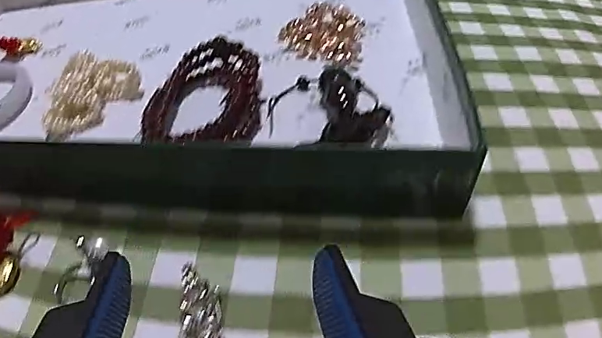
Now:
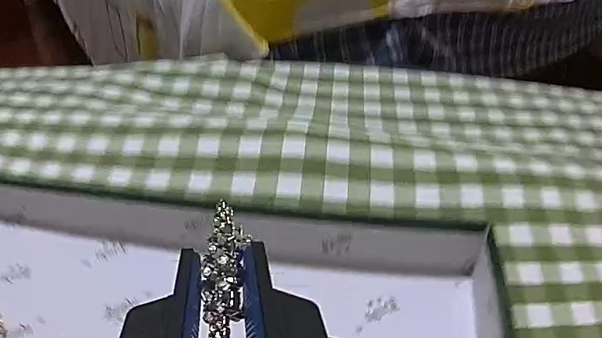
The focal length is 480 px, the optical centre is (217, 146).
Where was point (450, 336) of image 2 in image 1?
[386, 10]
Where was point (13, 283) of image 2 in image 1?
[50, 30]
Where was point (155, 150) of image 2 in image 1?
out of view
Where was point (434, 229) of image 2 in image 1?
out of view
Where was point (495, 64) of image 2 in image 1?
out of view
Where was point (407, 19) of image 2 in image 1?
out of view
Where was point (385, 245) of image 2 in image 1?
out of view
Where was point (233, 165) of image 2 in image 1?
out of view
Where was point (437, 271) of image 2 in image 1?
out of view
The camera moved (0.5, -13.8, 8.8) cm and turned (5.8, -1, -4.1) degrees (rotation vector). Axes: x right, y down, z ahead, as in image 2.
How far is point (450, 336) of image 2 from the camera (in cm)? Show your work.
Match in image 1: (386, 10)
Lens distortion: too large to triangulate
Depth by eye ≈ 19.3 cm
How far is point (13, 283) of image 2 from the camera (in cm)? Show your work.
Match in image 1: (50, 30)
Lens distortion: too large to triangulate
Depth by eye ≈ 24.7 cm
